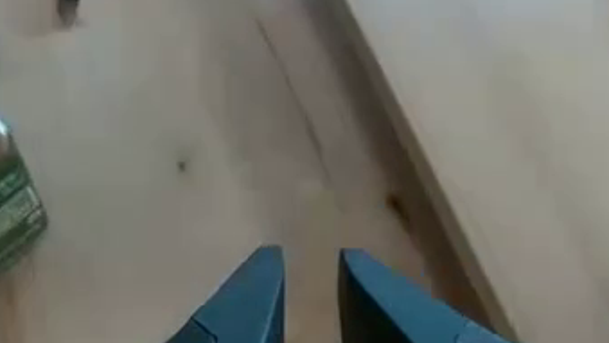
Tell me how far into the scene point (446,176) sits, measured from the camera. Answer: 24.3 centimetres
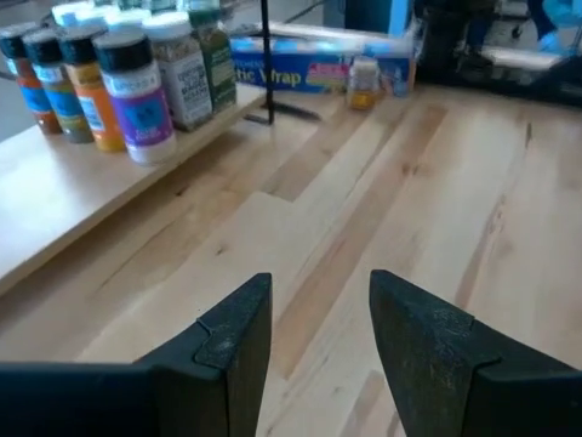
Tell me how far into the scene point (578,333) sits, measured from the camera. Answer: 27.5 centimetres
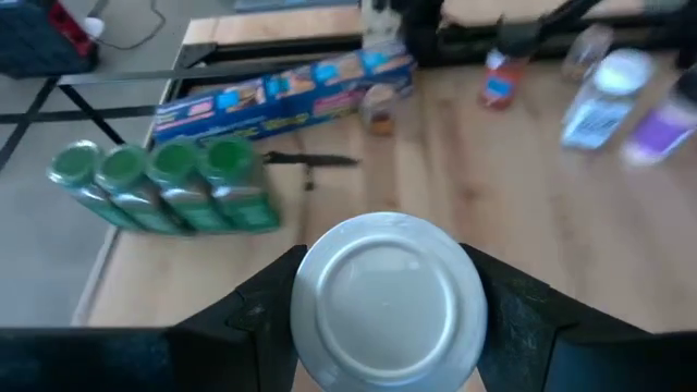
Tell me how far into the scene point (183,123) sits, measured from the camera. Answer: 44.5 centimetres
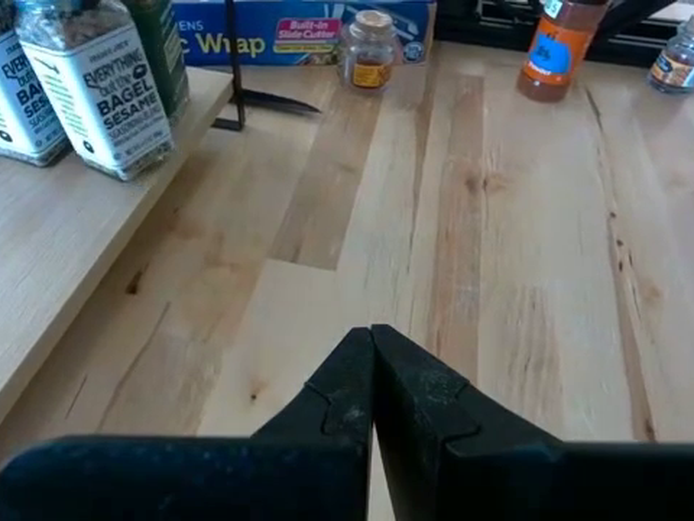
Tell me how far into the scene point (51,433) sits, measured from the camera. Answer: 21.4 centimetres
